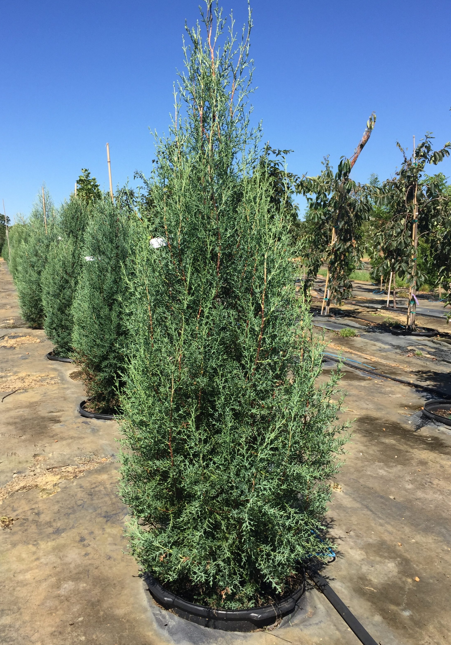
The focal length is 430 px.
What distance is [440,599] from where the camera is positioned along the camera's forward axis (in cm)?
355

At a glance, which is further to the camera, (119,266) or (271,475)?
(119,266)

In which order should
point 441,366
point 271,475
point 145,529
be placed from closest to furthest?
point 271,475
point 145,529
point 441,366

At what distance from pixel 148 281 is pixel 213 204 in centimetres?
77

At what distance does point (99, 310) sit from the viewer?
7.29 meters

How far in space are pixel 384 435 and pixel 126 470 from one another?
479 centimetres

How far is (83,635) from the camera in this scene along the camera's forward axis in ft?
10.2

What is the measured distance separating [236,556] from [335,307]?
684 inches

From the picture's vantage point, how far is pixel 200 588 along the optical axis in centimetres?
338

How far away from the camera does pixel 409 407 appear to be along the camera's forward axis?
8175 mm

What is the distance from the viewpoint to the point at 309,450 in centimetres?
332

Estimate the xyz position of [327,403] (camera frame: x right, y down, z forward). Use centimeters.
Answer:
(81, 65, 342)

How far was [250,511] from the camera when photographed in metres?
3.01

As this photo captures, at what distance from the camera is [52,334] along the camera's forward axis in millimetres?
11092

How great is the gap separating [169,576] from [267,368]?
68.4 inches

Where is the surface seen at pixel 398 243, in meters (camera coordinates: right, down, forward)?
(5.46, -2.48, 13.48)

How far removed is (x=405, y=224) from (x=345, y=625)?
12815 mm

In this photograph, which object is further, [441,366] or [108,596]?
[441,366]

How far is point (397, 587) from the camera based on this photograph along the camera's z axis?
368cm

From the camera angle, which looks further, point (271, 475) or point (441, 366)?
point (441, 366)

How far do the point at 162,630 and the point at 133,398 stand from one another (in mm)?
1707

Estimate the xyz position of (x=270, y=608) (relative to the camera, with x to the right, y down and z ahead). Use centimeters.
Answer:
(33, 211, 318)

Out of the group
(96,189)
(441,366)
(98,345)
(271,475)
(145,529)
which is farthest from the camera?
(96,189)
